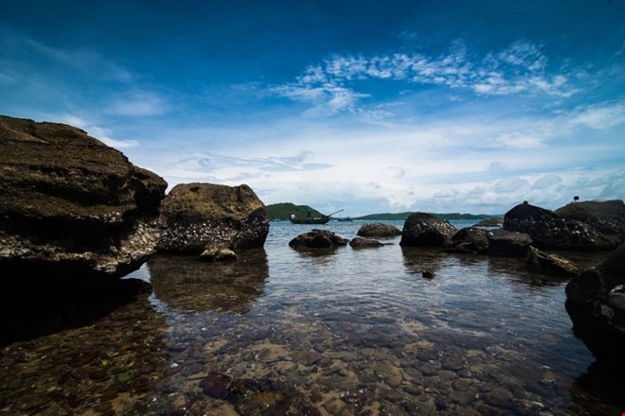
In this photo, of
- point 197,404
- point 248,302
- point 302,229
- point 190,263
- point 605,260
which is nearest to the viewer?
point 197,404

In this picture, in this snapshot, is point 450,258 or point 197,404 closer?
point 197,404

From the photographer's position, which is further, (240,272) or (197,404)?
(240,272)

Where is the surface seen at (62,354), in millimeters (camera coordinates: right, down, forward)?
(-4851, 2834, 5852)

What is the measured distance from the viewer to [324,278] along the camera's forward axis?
13.4 m

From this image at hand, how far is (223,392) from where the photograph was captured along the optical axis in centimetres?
466

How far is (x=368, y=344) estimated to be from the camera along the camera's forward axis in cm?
636

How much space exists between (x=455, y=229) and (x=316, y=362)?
25653mm

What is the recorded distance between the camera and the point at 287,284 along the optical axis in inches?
480

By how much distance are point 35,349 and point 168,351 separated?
263cm

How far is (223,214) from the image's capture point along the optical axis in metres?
21.8

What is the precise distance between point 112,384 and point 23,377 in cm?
158

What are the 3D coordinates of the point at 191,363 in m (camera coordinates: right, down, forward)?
(-2.22, 2.86, 5.54)

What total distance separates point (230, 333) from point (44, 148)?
21.8 feet

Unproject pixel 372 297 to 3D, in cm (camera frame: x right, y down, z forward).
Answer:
(201, 299, 1008)

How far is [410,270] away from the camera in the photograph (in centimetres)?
1484

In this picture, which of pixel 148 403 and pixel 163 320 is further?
pixel 163 320

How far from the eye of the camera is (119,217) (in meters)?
8.27

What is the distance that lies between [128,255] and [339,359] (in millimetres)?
6761

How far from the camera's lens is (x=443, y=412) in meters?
4.18

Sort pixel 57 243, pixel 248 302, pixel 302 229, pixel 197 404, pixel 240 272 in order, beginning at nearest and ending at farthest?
pixel 197 404, pixel 57 243, pixel 248 302, pixel 240 272, pixel 302 229

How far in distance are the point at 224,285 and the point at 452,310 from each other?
8153mm

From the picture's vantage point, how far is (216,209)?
72.0ft
